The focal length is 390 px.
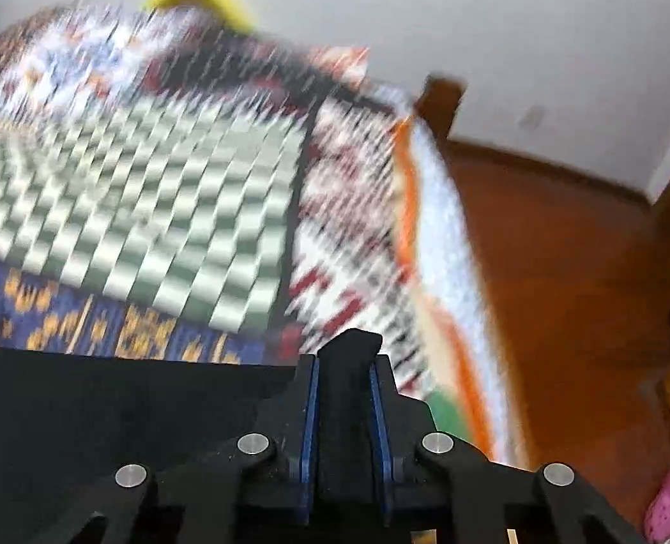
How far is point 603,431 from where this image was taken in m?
0.727

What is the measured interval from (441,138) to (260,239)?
22.46 inches

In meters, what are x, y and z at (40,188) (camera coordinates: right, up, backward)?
(-0.193, 0.055, -0.204)

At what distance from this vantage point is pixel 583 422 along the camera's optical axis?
74.4 centimetres

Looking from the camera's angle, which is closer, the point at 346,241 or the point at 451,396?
the point at 451,396

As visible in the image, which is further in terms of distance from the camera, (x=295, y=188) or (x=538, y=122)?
(x=538, y=122)

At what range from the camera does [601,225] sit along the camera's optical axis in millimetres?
1296

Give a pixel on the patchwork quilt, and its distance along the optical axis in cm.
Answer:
(125, 206), 21.8 cm

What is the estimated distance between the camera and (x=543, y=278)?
1043mm

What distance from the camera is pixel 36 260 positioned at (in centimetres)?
17.8

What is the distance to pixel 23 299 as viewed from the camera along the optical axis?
0.161 m

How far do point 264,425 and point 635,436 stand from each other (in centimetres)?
105.7

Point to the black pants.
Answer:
[31, 423]

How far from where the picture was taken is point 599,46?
1.024 m

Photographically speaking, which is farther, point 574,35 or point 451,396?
point 574,35

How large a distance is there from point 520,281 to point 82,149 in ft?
3.457

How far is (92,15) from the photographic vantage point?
395 mm

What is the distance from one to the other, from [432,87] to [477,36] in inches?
27.53

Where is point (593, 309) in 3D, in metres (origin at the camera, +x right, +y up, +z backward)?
(0.761, -0.111, -0.987)
